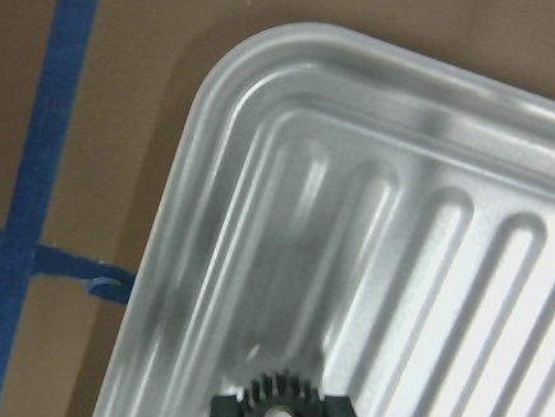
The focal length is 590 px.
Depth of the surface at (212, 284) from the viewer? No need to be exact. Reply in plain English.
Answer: Relative to the camera, the surface at (212, 284) sits at a depth of 0.15 meters.
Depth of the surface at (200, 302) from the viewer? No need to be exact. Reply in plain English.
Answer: Relative to the camera, the surface at (200, 302) sits at a depth of 0.16 meters.
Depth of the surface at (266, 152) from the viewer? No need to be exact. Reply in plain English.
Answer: Relative to the camera, the surface at (266, 152) sits at a depth of 0.15 meters.
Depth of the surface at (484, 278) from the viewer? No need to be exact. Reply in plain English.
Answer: Relative to the camera, the surface at (484, 278) sits at a depth of 0.16 meters.
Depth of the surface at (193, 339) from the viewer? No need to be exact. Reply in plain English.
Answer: Relative to the camera, the surface at (193, 339) sits at a depth of 0.16 meters.
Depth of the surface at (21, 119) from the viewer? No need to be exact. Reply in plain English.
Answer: Relative to the camera, the surface at (21, 119) sits at a depth of 0.15 meters.
